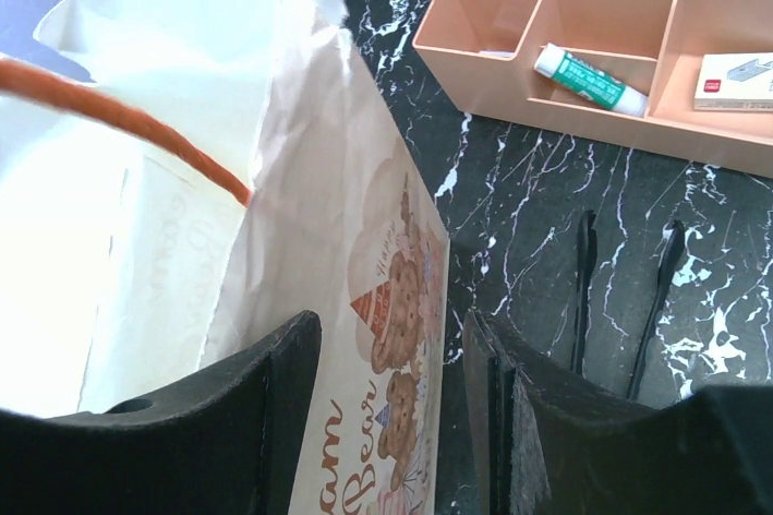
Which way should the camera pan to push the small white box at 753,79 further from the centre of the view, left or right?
Left.
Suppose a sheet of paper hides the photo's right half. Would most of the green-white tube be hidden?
Yes.
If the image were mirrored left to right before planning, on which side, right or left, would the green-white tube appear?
Left.
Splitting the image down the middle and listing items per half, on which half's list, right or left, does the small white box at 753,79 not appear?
Left.
